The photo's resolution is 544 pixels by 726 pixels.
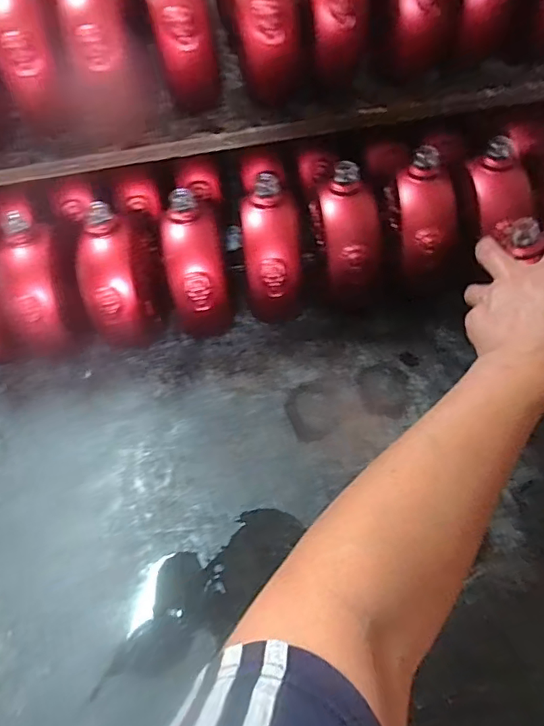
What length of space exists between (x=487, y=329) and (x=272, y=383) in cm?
22.7

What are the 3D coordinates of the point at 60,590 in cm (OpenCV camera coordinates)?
(-17.1, 18.5, 42.4)

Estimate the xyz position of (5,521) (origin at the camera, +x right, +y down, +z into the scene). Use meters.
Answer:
(-0.238, 0.142, 0.467)

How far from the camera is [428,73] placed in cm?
54.5

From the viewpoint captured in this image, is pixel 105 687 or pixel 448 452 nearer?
pixel 448 452

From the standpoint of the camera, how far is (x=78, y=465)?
1.635 ft

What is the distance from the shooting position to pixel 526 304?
0.371m

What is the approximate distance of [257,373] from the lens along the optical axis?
0.553 m

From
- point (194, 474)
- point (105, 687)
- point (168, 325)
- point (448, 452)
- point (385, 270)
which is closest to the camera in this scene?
point (448, 452)

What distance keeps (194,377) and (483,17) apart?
458mm

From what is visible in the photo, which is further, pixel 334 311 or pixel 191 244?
pixel 334 311

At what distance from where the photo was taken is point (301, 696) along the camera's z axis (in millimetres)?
195

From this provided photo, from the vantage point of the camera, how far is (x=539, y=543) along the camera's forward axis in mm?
412

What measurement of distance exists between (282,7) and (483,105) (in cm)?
23.8

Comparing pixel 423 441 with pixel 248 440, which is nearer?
pixel 423 441

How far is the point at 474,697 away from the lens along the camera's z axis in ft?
1.139

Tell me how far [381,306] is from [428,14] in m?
0.278

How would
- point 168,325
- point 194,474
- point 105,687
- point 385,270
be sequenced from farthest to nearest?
point 168,325, point 385,270, point 194,474, point 105,687

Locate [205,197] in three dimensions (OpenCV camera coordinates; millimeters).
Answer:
(-78, -194, 614)

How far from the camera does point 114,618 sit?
1.336 feet

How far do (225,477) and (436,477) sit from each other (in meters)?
0.241

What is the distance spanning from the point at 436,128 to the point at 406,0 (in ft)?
0.563

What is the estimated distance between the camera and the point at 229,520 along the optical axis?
45.0cm
